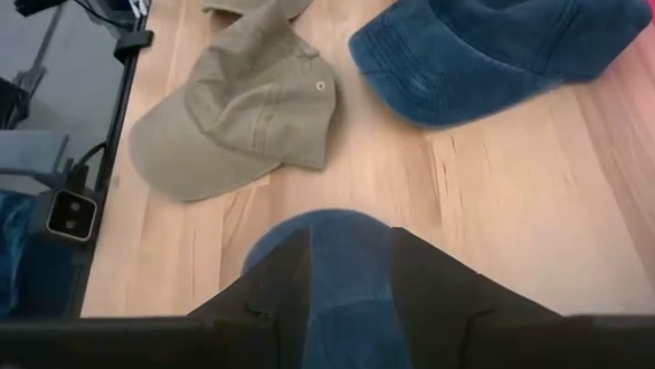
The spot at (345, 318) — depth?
It's roughly 23 centimeters from the lens.
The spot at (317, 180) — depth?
It's roughly 31 centimeters from the lens.
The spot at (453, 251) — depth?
It's roughly 26 centimeters from the lens.
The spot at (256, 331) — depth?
It's roughly 5 centimeters from the lens.
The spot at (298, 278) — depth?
It's roughly 8 centimeters from the lens.
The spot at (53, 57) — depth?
It's roughly 219 centimeters from the lens.
